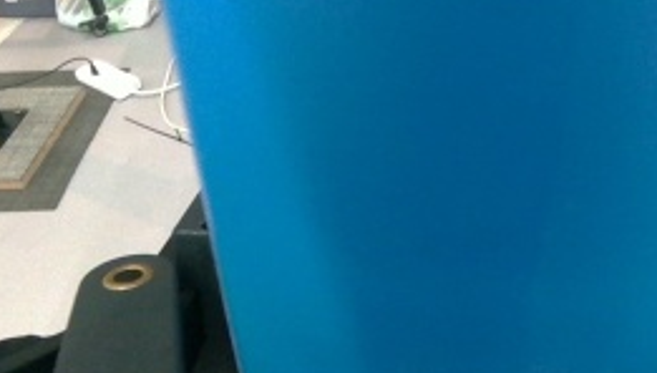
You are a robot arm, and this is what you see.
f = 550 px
From where the picture was taken, the surface at (164, 281) is about 80 mm away.
Seen from the camera, the surface at (169, 220) lies at a depth of 1288 mm.
The distance from the camera to the surface at (426, 56) is 40 mm.
The surface at (341, 278) has a depth from the camera of 53 mm.
The camera's distance to the surface at (139, 137) comes out to 1537 mm.
Looking through the camera, the surface at (96, 336) is about 70 mm away.
From the look of it, the surface at (54, 124) is 1597 mm from the camera.
The straight-line distance between the surface at (426, 56) and the surface at (169, 220) is 1305 mm.
